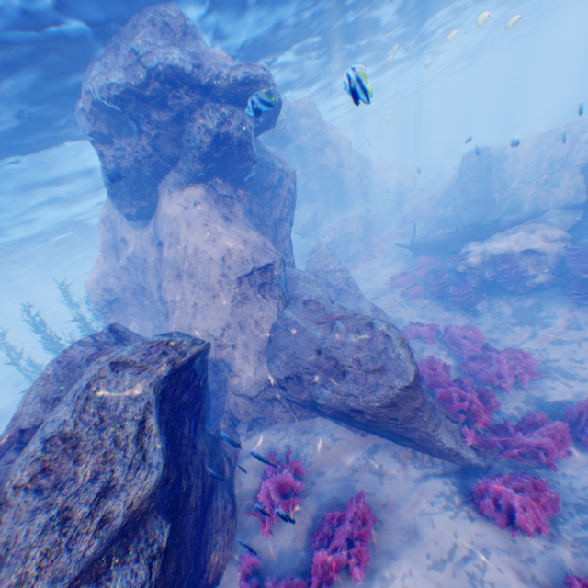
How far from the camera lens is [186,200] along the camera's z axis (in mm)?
9664

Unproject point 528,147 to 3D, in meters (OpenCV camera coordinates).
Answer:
(14.04, -8.76, 17.58)

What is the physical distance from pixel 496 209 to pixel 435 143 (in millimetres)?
46546

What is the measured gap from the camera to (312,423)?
26.8 feet

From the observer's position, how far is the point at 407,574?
4.34 metres

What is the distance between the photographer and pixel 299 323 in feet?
26.8

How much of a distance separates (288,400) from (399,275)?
12580mm

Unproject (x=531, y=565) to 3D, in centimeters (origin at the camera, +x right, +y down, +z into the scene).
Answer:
(345, 394, 427)

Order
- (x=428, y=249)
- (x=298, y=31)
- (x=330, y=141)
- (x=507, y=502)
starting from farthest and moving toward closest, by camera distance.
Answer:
1. (x=330, y=141)
2. (x=428, y=249)
3. (x=298, y=31)
4. (x=507, y=502)

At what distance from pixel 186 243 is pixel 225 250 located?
4.18 ft

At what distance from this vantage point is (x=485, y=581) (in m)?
4.14

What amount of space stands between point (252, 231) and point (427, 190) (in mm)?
22949

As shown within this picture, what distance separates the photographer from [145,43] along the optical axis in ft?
26.0

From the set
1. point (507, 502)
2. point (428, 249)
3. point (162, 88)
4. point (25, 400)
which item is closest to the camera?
point (507, 502)

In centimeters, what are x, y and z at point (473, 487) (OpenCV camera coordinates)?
(325, 350, 532)

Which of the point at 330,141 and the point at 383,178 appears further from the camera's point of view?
the point at 383,178

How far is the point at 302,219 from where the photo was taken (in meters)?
25.4

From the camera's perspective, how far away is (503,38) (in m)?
39.2

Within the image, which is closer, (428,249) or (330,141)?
(428,249)

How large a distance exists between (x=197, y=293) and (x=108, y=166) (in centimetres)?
538

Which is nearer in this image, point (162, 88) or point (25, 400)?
point (25, 400)

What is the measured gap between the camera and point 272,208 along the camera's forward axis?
12.8 meters

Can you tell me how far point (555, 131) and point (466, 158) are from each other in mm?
4369
